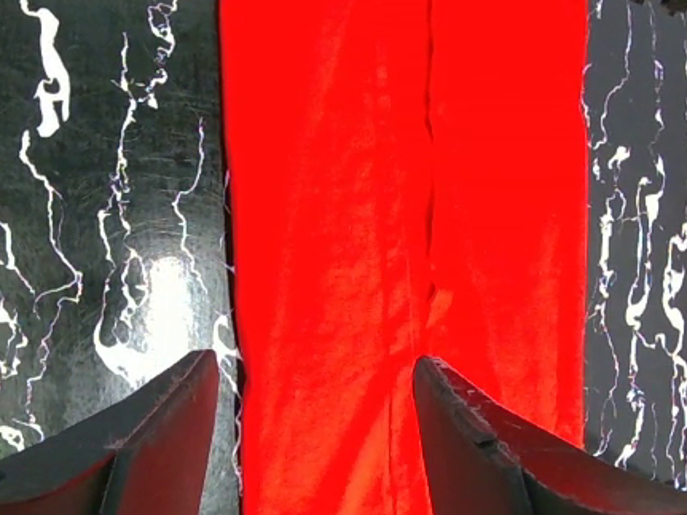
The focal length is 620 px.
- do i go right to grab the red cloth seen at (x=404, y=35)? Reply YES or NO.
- YES
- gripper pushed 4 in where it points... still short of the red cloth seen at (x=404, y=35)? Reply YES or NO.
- YES
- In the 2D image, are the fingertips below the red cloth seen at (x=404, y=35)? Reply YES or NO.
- YES
